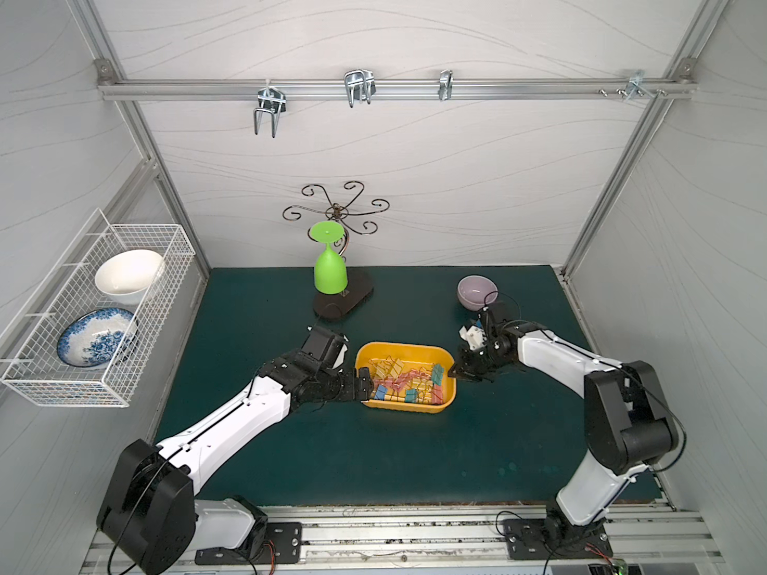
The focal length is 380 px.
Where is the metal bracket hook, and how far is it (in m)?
(636, 86), 0.787 m
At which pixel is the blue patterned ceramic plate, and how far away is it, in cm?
(103, 336), 66.6 cm
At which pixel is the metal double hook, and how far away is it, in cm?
(271, 101), 80.2 cm
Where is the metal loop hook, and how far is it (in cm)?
(360, 85), 78.3 cm
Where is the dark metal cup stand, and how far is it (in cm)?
(360, 287), 118.3 cm
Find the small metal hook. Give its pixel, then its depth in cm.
(445, 92), 80.0 cm
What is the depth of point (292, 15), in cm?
74.8
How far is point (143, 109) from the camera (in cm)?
87.7
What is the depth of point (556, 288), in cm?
121.7
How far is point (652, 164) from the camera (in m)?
0.926
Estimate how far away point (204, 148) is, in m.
0.951
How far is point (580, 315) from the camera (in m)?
1.187
